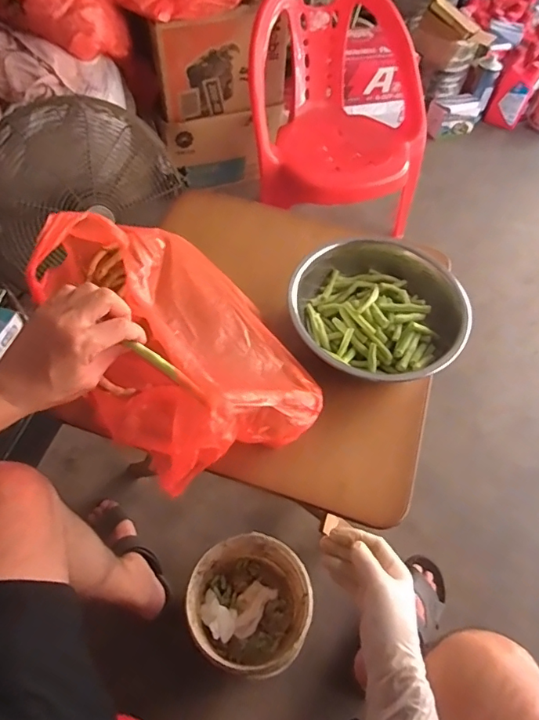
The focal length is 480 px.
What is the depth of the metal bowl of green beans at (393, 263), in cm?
65.2
